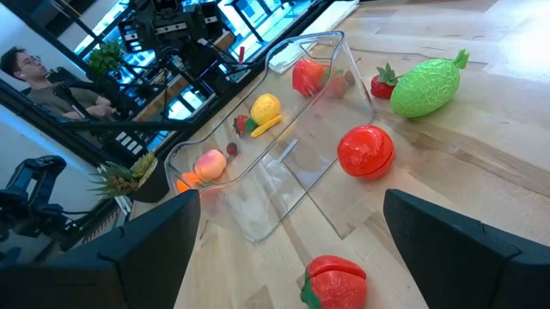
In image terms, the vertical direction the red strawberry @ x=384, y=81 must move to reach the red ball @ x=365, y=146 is down.
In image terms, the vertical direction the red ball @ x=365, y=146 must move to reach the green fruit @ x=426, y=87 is up.
